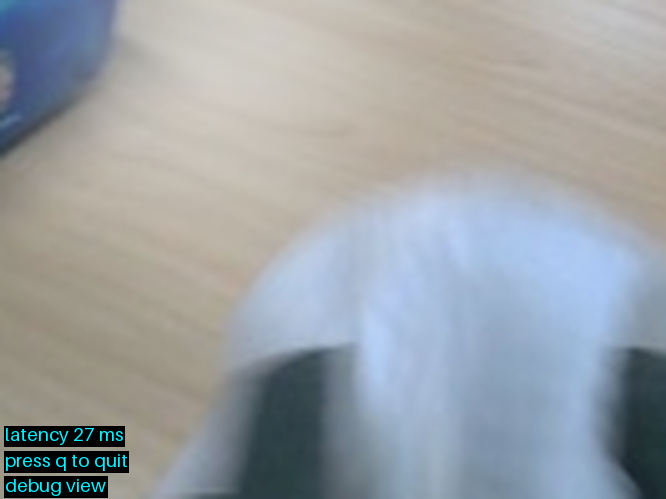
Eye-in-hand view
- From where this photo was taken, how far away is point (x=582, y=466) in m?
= 0.091
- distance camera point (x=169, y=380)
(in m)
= 0.240
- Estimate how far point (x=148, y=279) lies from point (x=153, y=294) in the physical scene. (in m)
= 0.006
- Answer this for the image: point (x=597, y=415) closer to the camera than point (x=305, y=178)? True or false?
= True
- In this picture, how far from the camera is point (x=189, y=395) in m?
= 0.236
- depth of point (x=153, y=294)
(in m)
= 0.263
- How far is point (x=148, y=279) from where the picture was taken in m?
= 0.268
